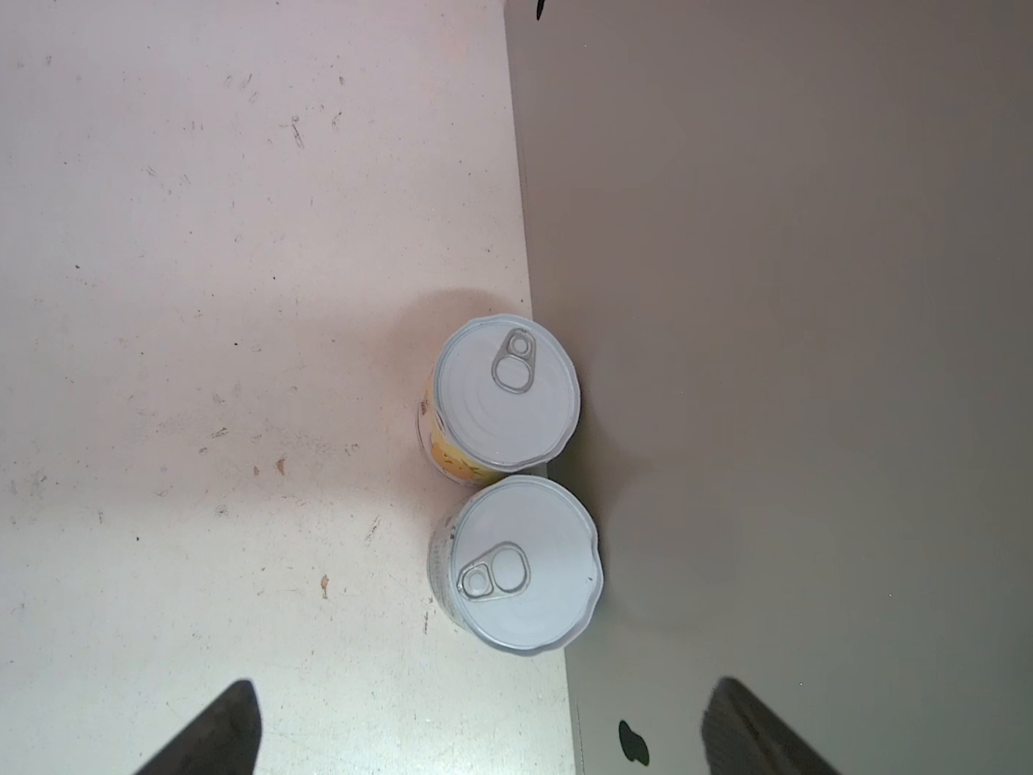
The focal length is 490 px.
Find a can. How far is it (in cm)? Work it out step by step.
Location: (511, 555)
Endpoints: (467, 500), (575, 637)
Size in the image = sqrt((575 - 467)^2 + (637 - 500)^2) = 174 px
Physical size: about 7.4 cm
Depth = focal length * physical size / size in the image = 490 * 7.4 / 174 = 20.8 cm
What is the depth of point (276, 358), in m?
0.278
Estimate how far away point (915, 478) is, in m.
0.109
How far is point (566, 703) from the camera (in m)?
0.273
